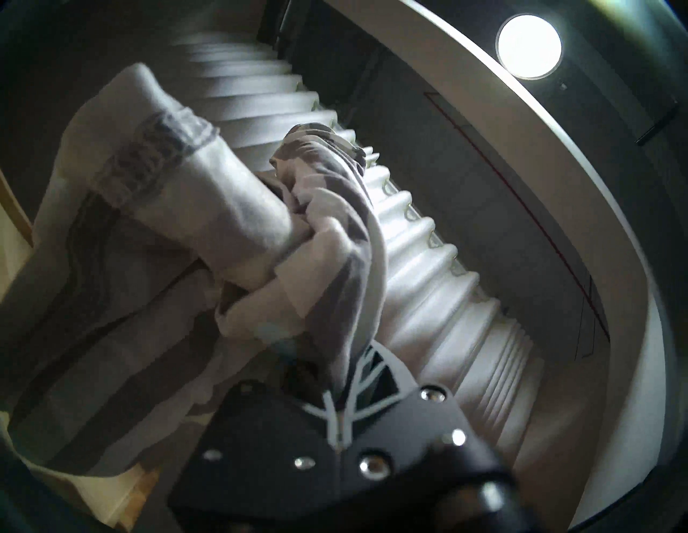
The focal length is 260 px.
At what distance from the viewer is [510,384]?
134.6 cm

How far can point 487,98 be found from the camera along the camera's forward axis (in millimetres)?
920

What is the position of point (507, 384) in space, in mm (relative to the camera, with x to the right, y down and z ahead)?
(939, 674, 1337)

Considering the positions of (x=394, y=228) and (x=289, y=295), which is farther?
(x=394, y=228)

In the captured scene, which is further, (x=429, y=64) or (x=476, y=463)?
(x=429, y=64)

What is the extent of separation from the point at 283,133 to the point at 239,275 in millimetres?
1654

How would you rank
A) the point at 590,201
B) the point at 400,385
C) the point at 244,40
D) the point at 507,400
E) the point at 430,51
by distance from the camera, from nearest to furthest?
the point at 400,385 < the point at 590,201 < the point at 430,51 < the point at 507,400 < the point at 244,40

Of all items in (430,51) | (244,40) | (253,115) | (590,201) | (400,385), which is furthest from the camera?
(244,40)

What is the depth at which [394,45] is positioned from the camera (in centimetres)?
103.1

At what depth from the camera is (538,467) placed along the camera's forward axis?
3.468 ft

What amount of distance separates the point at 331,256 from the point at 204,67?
6.971 ft

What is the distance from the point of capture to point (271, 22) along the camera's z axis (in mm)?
2016

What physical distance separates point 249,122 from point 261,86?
0.436 meters

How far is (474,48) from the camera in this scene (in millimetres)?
913

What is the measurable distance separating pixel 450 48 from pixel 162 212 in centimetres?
129.5

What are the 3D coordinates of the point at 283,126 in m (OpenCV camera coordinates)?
(-0.344, -0.848, 1.544)

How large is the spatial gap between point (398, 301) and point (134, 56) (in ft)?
7.403

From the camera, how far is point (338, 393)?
0.276ft

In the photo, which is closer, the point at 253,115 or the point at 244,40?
the point at 253,115

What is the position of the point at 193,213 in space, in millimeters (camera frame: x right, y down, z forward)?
(-41, -15, 71)

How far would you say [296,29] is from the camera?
2073 millimetres

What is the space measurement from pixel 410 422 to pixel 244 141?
1543 millimetres

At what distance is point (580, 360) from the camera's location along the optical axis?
149.0cm
